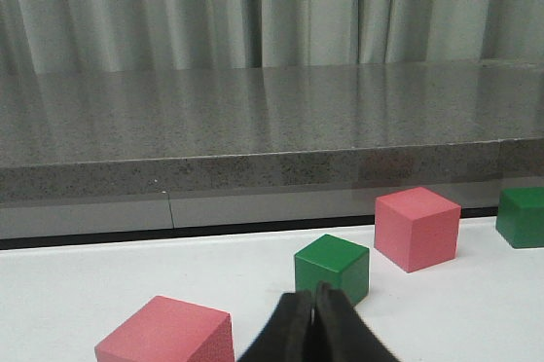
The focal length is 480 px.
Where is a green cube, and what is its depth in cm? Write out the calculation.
Position in the image: (530, 214)
Endpoints: (530, 188), (530, 247)
Apparent span = 247 - 188 = 59 px
True span ≈ 6.4 cm
Depth = focal length × true span / apparent span = 480 × 6.4 / 59 = 52.1 cm
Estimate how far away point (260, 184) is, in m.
0.520
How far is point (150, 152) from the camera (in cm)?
51.3
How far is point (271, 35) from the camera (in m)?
0.998
